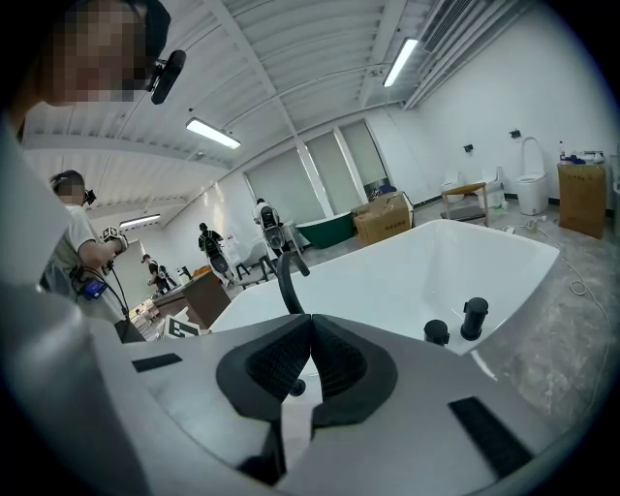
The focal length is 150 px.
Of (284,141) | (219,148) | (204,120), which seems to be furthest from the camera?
(284,141)

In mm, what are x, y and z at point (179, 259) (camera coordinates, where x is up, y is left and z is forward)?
(-712, 5284, 4967)

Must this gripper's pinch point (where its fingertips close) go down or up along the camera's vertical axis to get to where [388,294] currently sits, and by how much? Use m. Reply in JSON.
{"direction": "down", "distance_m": 0.285}

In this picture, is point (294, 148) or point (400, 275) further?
point (294, 148)

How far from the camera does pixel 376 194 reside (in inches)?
139.88

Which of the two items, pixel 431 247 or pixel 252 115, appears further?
pixel 252 115

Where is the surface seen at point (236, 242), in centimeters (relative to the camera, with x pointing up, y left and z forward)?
(-2.0, 219.6, 434.5)

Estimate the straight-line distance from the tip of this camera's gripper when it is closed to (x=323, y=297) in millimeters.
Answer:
877

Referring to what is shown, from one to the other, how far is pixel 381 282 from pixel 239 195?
4.279m

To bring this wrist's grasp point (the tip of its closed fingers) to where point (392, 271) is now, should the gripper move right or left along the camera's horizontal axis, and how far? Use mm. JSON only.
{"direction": "right", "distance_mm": 538}

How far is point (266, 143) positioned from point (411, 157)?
368.5 cm

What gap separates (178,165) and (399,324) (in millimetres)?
4214

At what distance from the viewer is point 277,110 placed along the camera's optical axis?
2.292 metres

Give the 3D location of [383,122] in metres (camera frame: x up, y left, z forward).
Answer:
(3.038, -1.929, 2.880)

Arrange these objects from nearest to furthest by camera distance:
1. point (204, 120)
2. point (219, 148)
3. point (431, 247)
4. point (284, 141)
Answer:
point (431, 247) < point (204, 120) < point (219, 148) < point (284, 141)

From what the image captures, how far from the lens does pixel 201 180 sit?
3.618 meters

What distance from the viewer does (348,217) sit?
3.140 metres

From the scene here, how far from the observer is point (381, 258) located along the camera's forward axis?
2.752 ft

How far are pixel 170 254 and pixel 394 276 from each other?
7754 millimetres

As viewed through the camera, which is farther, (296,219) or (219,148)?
(296,219)

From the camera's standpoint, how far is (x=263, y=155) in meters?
3.585

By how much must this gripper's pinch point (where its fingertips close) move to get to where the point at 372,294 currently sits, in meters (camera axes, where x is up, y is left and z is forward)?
(-0.276, -0.420, 0.751)

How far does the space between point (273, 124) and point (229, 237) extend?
335.2 cm

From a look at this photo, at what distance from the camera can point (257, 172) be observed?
3.848 m

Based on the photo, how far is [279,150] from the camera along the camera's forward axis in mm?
3518

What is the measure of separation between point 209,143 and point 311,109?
89.83 inches

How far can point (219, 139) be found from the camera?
1.976 m
